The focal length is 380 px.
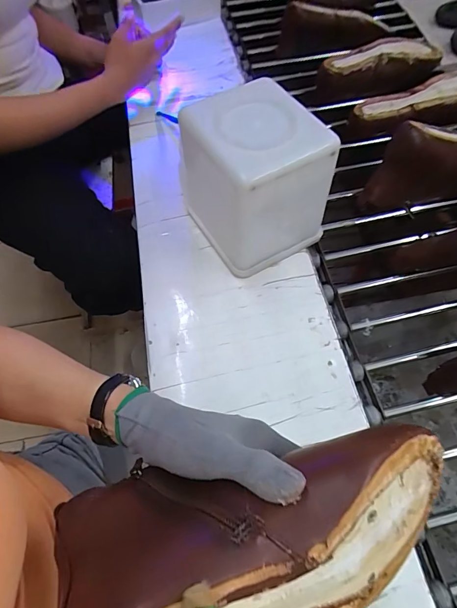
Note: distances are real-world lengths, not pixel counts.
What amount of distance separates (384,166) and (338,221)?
4.29 inches

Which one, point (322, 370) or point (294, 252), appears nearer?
point (322, 370)

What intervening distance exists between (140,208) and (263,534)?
0.495 m

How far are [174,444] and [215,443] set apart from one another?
1.08 inches

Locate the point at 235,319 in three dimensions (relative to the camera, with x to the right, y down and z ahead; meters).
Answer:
(0.009, 0.020, 0.479)

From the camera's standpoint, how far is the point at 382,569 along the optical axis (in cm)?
22.5

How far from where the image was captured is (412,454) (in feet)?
0.789

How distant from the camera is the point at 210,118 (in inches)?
16.49

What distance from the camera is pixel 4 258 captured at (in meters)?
1.607

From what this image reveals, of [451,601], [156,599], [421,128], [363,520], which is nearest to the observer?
[156,599]

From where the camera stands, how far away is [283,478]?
8.19 inches

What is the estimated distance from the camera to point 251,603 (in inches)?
7.37

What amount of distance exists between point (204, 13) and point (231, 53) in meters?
0.174

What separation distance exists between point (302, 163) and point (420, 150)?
0.933 ft

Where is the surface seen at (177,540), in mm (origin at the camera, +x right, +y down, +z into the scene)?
(-27, 125, 200)

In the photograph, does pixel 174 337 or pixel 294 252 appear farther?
pixel 294 252

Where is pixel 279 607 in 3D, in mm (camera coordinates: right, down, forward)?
(26, 157, 195)

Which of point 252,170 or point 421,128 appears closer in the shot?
point 252,170

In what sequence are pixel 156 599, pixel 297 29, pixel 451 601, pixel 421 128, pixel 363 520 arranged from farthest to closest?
pixel 297 29 > pixel 421 128 > pixel 451 601 > pixel 363 520 > pixel 156 599

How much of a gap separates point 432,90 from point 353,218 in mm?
298

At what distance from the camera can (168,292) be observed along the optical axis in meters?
0.502

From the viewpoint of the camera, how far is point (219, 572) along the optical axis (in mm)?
182

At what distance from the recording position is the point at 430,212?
0.631 metres
